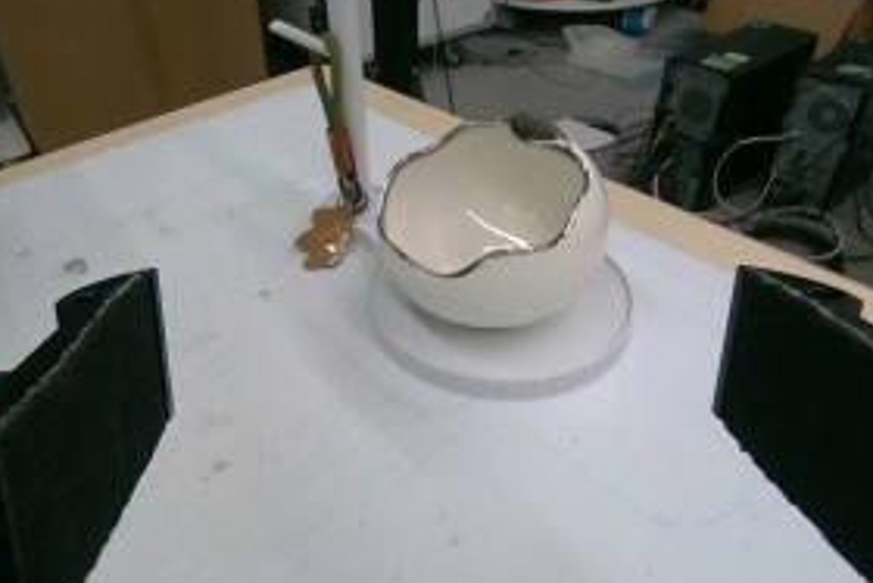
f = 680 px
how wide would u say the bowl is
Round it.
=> 12 cm
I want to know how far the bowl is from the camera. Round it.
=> 43 cm
